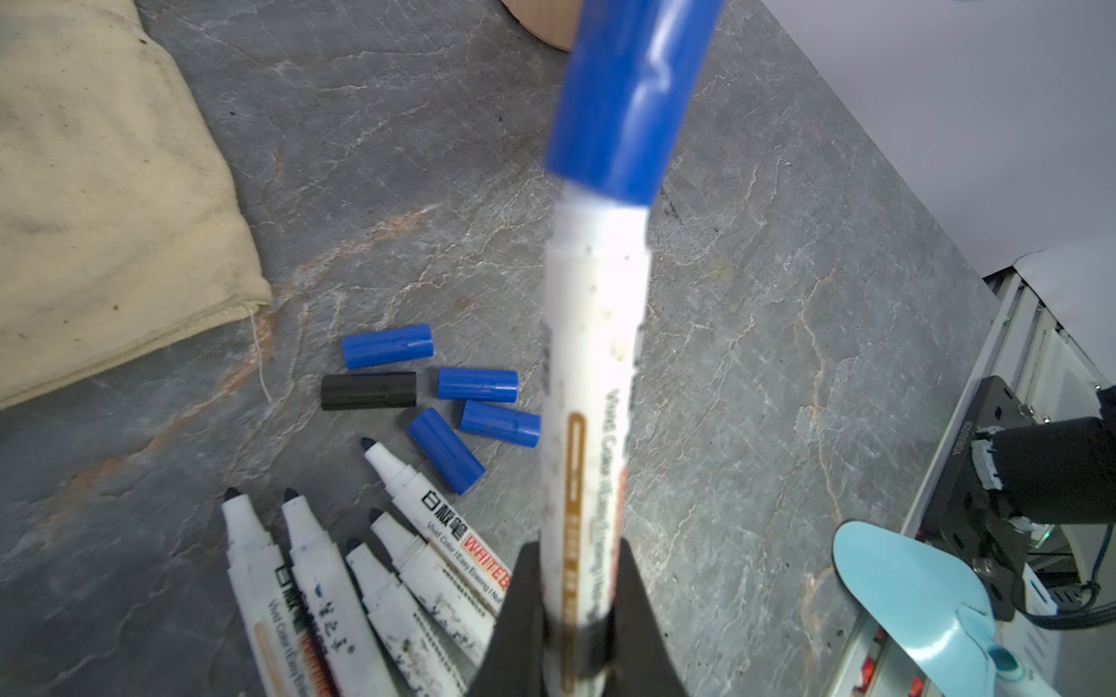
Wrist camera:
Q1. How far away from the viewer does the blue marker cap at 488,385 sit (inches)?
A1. 6.7

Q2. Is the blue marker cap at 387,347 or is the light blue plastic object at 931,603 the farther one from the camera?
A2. light blue plastic object

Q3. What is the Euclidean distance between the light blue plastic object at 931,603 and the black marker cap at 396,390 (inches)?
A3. 11.7

